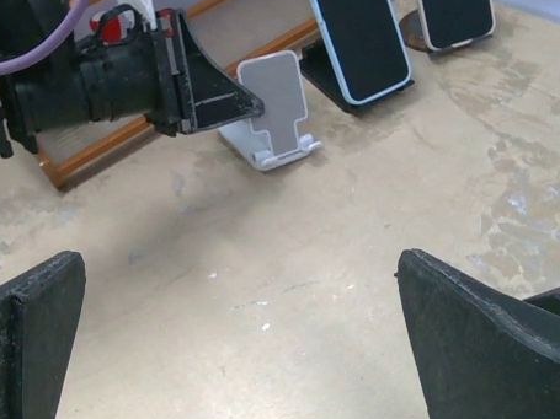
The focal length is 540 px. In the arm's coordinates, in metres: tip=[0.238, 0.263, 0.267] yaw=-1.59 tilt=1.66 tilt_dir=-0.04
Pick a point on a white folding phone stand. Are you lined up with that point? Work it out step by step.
White folding phone stand: at (267, 140)
Going straight down, the gripper lands: below the image
Offset right in the image ≈ -0.027 m
Offset up in the image ≈ 0.315 m
Image right, in the arm's axes = (cos(yaw), sin(yaw)) = (cos(-1.59), sin(-1.59)) = (-0.019, -1.000)
Image up, in the arm's axes = (-sin(yaw), cos(yaw)) = (1.000, -0.019)
Move = offset right * image right + offset up * image up = -0.027 * (-0.019, -1.000) + 0.315 * (1.000, -0.019) = (0.316, 0.021) m
Target = tip + move = (0.238, 0.263) + (0.316, 0.021) = (0.554, 0.284) m
Length of the move = sqrt(0.316^2 + 0.021^2) = 0.317 m
Lined up (within 0.02 m)? 0.317 >= 0.02, so no
